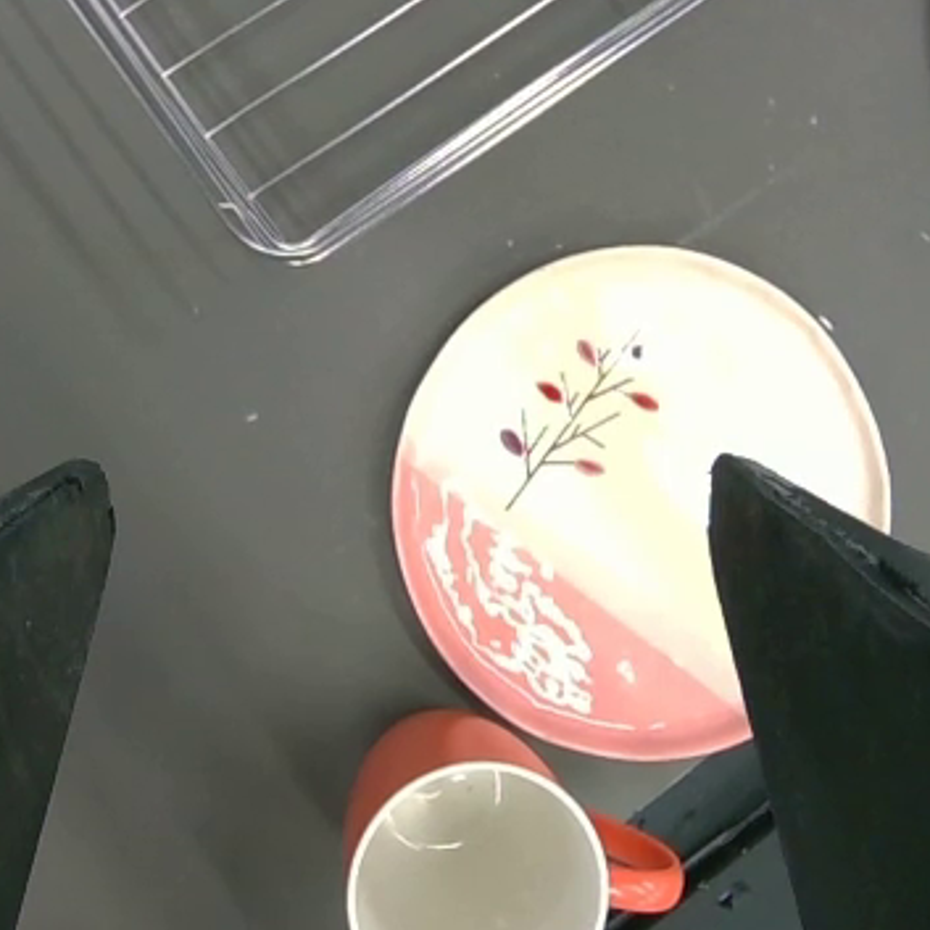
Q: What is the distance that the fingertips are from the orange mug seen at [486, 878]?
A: Close to 0.289 meters.
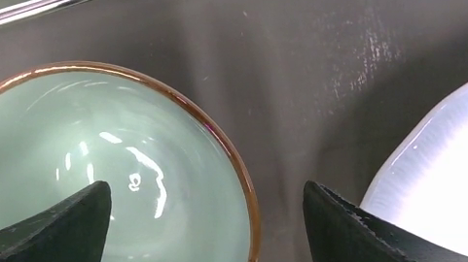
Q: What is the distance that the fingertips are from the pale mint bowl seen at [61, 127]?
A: Close to 0.065 meters.
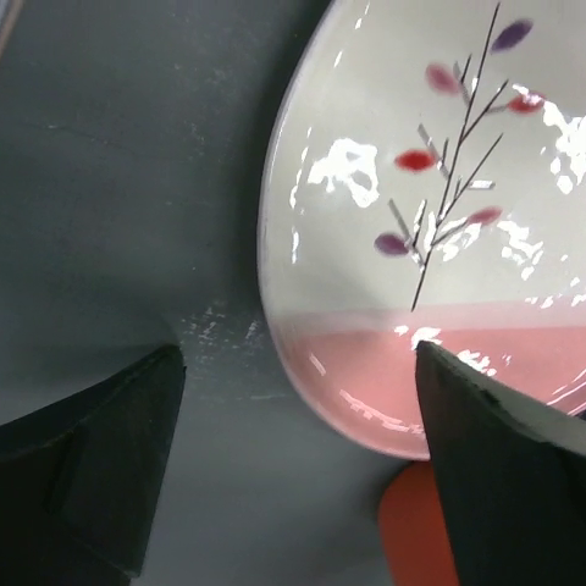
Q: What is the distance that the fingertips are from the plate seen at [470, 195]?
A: Close to 0.076 meters.
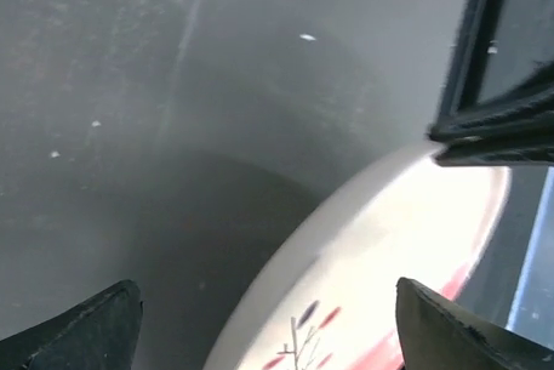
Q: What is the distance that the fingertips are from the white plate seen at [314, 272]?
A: Close to 0.018 meters.
